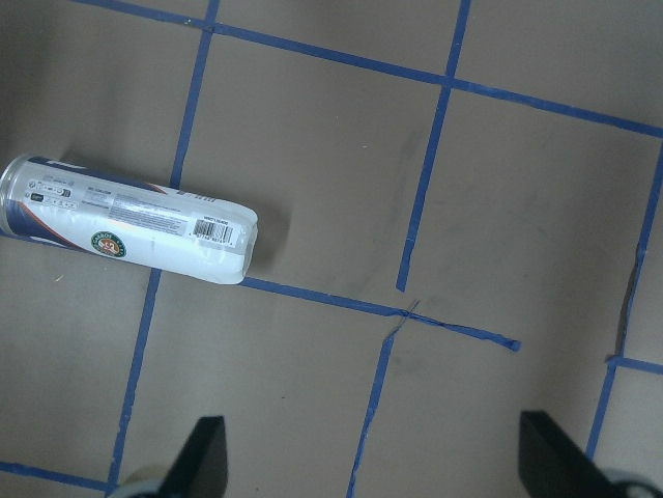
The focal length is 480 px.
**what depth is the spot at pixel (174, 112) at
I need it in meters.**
0.473 meters from the camera.

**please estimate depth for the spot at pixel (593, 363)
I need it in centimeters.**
Its depth is about 50.3 centimeters.

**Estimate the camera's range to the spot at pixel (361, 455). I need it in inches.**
19.7 inches, roughly.

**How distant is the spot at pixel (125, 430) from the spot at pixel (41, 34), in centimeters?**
39.9 centimeters

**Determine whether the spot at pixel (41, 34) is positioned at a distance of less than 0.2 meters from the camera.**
no

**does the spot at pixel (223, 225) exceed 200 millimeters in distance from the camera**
yes

